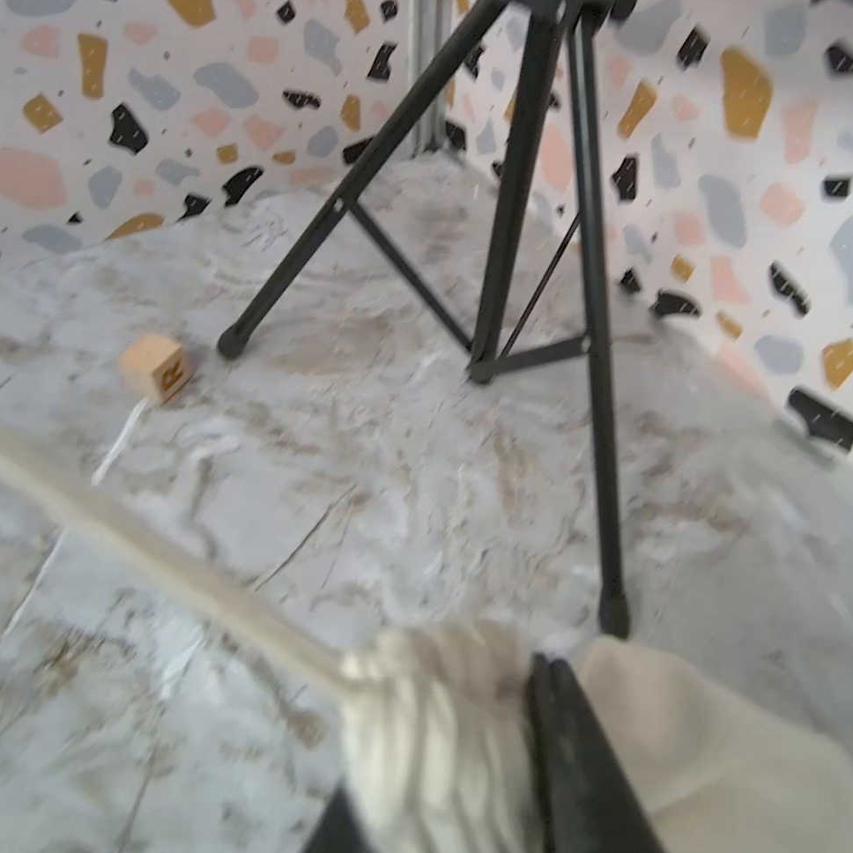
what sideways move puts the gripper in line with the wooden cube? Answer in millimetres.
left by 223 mm
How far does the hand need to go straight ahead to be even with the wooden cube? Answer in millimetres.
286 mm
